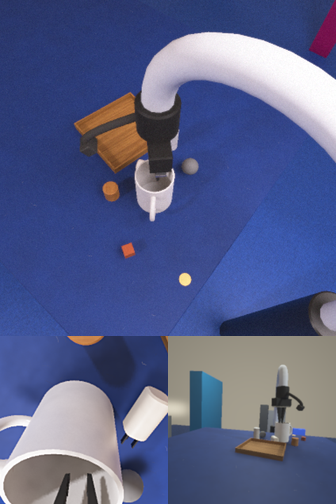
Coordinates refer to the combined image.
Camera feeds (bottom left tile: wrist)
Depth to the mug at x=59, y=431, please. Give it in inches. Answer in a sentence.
The mug at x=59, y=431 sits 4.4 inches from the camera.

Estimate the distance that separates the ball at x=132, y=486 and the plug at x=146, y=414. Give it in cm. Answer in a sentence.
The distance from the ball at x=132, y=486 to the plug at x=146, y=414 is 9.5 centimeters.

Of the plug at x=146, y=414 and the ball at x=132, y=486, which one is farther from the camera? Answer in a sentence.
For the ball at x=132, y=486 versus the plug at x=146, y=414, the deeper object is the ball.

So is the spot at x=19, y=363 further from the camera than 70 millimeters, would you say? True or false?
true

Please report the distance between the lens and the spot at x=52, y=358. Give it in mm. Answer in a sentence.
The range from the camera to the spot at x=52, y=358 is 174 millimeters.

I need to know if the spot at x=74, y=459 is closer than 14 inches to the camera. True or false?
true

